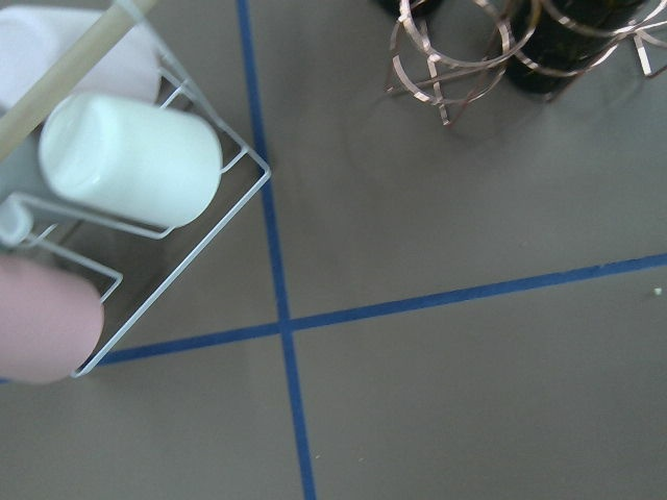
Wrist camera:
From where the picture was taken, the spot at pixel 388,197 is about 41 centimetres away.
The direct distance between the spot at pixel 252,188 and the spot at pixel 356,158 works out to 9 centimetres.
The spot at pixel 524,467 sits 39 centimetres from the camera.
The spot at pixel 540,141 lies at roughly 41 centimetres from the camera.
